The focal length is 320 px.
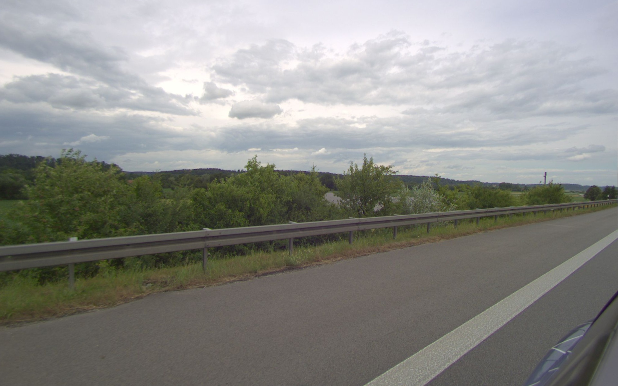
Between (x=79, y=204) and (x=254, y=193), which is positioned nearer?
(x=79, y=204)

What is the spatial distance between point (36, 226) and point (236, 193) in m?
4.81

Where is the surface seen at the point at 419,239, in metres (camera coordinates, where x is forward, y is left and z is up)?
(9.04, -3.25, -1.36)

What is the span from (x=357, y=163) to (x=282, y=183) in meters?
5.46

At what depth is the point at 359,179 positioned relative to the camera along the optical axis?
48.5 ft

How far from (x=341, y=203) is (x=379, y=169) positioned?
2.39 m

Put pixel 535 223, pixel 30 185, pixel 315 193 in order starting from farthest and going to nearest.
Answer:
1. pixel 535 223
2. pixel 315 193
3. pixel 30 185

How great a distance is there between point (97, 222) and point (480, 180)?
22.8 m

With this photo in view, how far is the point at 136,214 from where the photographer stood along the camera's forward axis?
7476mm

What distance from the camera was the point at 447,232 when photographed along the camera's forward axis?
33.0ft

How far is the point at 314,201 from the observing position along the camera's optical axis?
39.1ft

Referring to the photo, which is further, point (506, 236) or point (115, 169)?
point (506, 236)

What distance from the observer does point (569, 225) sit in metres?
13.3

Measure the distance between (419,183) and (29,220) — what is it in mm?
16465

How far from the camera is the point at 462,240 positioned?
9.26 metres

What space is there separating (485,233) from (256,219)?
24.9 feet

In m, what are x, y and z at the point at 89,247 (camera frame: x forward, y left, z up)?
(4.50, 3.03, -0.78)

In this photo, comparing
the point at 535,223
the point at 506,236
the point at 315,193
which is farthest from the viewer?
the point at 535,223

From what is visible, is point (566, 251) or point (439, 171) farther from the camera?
point (439, 171)

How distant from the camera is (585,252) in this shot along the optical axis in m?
8.02

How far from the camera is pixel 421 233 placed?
9788mm

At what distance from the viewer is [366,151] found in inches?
594

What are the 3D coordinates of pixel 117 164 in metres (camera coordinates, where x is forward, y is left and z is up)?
(8.98, 5.27, 0.68)
